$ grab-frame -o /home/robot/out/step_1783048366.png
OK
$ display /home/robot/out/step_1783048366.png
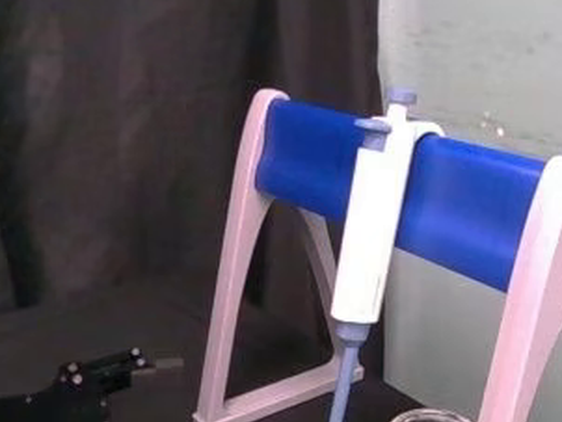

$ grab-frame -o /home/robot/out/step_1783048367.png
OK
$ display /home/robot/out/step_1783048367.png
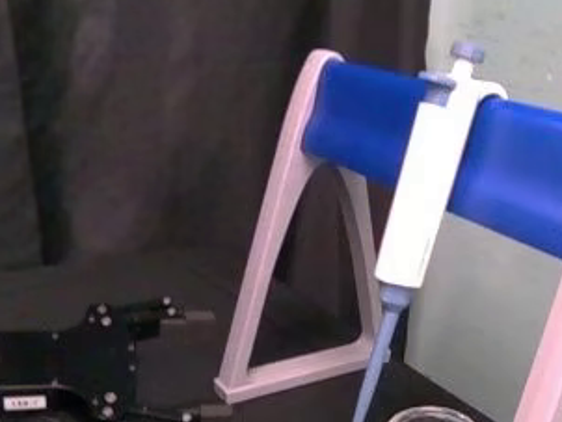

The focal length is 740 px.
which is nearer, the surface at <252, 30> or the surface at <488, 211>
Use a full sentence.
The nearer to the camera, of the surface at <252, 30> and the surface at <488, 211>, is the surface at <488, 211>.
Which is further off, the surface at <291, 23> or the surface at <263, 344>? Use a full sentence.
Of the surface at <291, 23> and the surface at <263, 344>, the more distant from the viewpoint is the surface at <291, 23>.
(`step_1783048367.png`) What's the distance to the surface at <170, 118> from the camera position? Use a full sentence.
The surface at <170, 118> appears at a camera distance of 85.8 cm.
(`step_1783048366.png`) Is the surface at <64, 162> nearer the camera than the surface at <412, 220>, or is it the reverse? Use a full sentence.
From the camera's viewpoint, the closer of the surface at <64, 162> and the surface at <412, 220> is the surface at <412, 220>.
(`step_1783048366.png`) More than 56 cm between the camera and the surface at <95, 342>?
yep
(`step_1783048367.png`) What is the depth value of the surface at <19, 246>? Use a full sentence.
The camera is separated from the surface at <19, 246> by 81.9 cm.
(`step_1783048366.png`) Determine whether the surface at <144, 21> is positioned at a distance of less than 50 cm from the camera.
nope
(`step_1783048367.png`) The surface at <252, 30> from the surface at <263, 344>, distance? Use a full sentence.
The segment joining the surface at <252, 30> and the surface at <263, 344> has a length of 37.3 cm.
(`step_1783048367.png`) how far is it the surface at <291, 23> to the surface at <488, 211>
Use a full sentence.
The straight-line distance between the surface at <291, 23> and the surface at <488, 211> is 54.3 cm.
